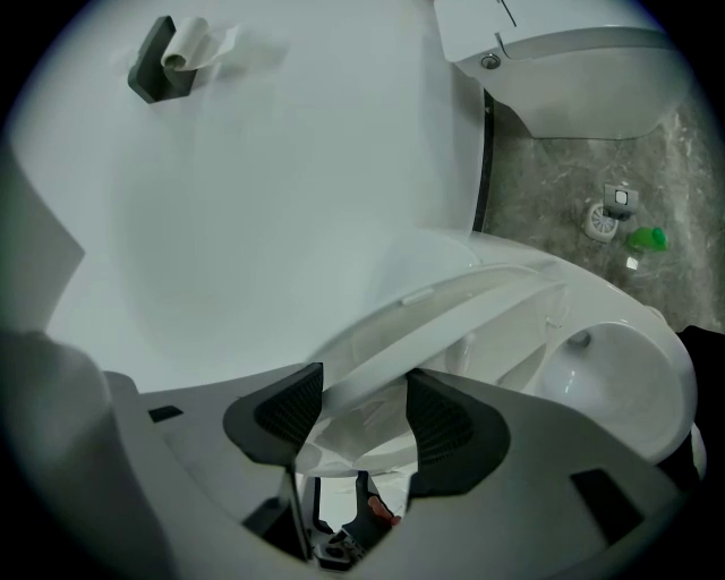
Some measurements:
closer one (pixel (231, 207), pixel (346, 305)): pixel (231, 207)
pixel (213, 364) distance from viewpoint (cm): 35
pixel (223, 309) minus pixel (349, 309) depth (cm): -17
